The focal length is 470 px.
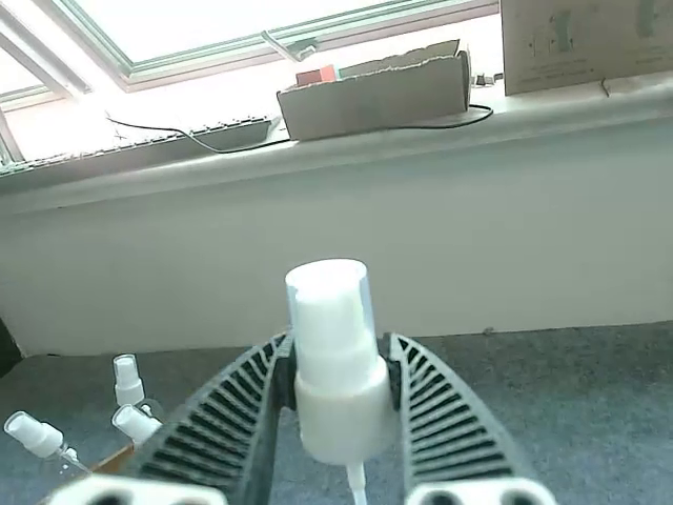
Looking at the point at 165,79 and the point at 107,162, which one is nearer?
the point at 107,162

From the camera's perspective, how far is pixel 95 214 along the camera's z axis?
0.60m

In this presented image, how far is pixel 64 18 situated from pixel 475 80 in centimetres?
77.2

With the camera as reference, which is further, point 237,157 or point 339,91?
point 237,157

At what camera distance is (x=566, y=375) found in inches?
19.13

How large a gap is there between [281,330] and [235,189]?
0.667 feet

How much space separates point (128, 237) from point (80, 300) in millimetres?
151

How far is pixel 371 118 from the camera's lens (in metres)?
0.44

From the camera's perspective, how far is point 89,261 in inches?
25.30

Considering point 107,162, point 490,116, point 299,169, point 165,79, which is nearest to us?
point 490,116

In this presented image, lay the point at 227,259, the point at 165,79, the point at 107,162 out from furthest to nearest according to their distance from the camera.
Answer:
the point at 165,79, the point at 227,259, the point at 107,162

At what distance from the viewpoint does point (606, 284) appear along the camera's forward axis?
1.695ft

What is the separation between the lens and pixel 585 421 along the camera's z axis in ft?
1.42

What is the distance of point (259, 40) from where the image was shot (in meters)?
0.83

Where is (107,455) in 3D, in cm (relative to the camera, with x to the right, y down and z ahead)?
(-26.7, 22.3, 52.6)

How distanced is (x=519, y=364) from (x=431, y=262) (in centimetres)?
14.5

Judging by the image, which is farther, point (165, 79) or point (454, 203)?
point (165, 79)

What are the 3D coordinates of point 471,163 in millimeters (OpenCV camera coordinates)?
(125, -91, 481)

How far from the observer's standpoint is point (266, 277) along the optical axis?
0.60 m

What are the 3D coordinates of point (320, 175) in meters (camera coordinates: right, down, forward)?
(-0.031, -0.085, 0.516)

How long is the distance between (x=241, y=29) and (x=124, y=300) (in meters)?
0.51

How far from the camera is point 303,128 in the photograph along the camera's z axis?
1.528 ft

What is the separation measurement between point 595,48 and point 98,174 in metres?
0.53
